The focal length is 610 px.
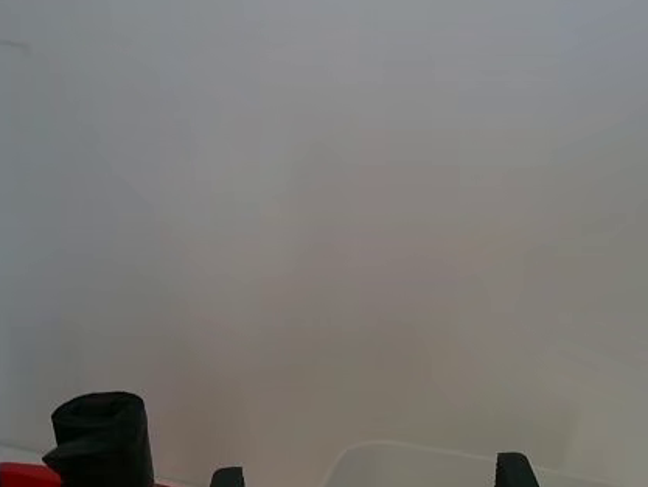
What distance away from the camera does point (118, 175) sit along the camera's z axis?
1.521 feet

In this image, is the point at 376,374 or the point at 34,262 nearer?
the point at 376,374

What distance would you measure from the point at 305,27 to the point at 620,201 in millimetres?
224

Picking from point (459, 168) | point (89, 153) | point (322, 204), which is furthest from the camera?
point (89, 153)

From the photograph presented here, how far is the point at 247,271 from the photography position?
45.3cm

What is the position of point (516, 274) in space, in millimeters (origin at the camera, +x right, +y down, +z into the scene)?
(127, 21, 396)

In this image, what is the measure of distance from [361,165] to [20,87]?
0.859 ft

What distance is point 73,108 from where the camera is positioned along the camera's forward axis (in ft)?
1.512

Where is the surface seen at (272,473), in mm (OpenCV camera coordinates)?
(-42, 190, 494)

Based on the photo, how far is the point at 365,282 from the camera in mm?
428

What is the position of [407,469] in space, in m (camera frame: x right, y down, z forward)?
(0.054, 0.146, 0.384)

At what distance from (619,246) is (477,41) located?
15.3 cm

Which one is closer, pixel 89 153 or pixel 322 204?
pixel 322 204

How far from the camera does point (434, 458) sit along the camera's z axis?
38.1 cm

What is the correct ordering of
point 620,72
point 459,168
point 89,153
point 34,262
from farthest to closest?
1. point 34,262
2. point 89,153
3. point 459,168
4. point 620,72

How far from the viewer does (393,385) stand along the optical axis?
0.442 m

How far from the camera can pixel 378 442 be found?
0.385 m

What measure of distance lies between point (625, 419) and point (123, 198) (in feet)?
1.286

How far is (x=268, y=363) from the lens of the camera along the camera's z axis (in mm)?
468

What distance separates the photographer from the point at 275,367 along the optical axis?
0.467m

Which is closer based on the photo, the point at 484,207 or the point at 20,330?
the point at 484,207

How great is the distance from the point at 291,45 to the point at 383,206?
0.118m

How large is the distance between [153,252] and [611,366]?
0.339 m
